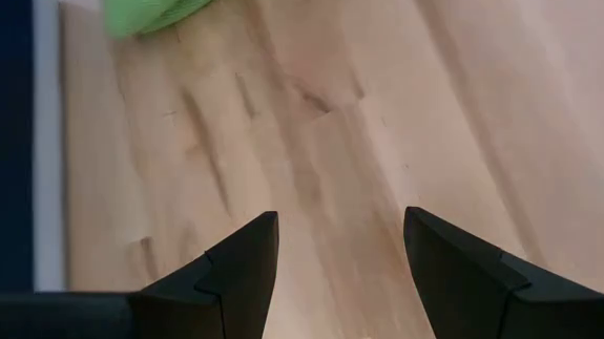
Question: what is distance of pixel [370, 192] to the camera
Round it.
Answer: About 19 cm

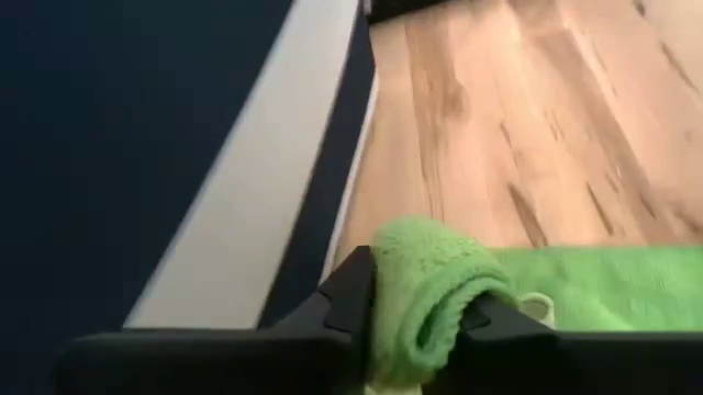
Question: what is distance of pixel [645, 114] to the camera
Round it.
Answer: About 23 cm

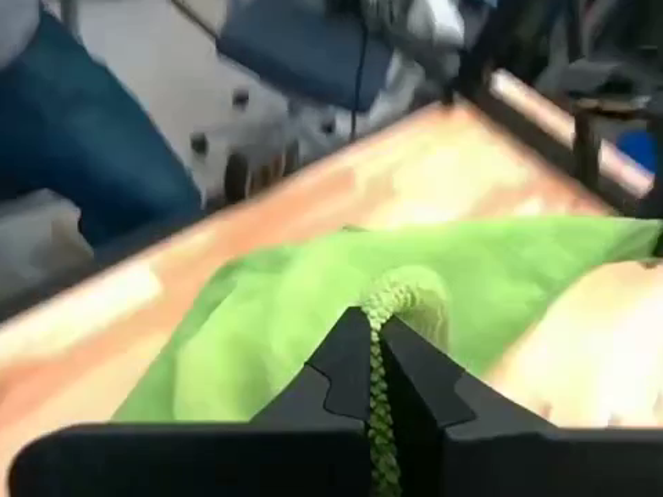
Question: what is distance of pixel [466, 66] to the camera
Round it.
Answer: About 66 cm

